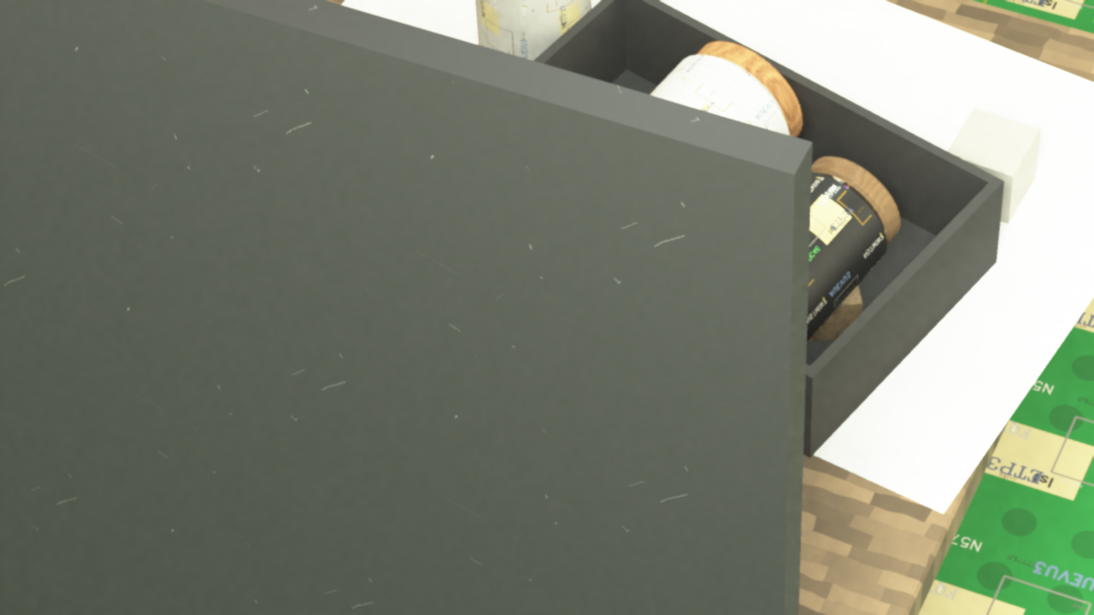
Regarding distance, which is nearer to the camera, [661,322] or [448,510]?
[661,322]

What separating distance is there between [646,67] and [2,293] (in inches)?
26.31

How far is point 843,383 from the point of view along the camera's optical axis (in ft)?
6.68

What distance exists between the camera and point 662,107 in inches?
55.62

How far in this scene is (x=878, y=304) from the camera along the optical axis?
203.1cm

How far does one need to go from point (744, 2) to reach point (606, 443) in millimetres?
796

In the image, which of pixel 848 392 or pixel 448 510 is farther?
pixel 848 392

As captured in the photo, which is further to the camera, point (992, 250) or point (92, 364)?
point (992, 250)

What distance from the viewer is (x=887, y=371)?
208.7 cm

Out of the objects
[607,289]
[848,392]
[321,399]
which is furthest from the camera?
[848,392]

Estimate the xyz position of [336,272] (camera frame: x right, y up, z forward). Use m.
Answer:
(-0.097, 0.016, 1.568)

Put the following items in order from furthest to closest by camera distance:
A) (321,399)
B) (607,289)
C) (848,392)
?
1. (848,392)
2. (321,399)
3. (607,289)

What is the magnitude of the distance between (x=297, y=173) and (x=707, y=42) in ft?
2.33

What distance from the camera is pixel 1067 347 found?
2906mm

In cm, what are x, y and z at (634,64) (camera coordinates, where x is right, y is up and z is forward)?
(5.8, 16.2, 226.4)

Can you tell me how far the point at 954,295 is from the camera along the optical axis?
2117 millimetres

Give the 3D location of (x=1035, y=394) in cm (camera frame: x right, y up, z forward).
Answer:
(41.4, -7.3, 287.3)

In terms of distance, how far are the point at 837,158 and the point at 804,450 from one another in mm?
180

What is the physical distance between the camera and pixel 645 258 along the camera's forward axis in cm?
146.4

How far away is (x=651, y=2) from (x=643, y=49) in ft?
0.15

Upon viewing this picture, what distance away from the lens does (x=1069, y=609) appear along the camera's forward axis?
272.4cm

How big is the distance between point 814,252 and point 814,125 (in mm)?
166

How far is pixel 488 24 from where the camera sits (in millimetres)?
2208
